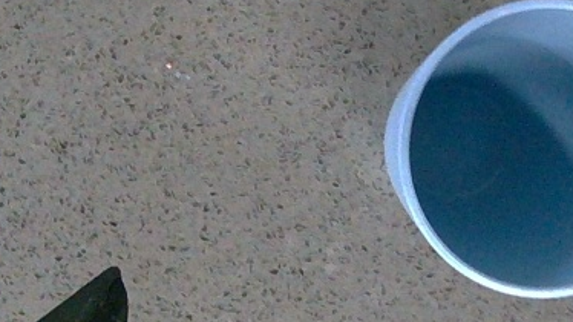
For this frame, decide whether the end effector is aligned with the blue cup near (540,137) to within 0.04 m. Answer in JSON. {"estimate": false}
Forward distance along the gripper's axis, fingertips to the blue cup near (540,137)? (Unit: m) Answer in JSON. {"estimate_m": 0.137}
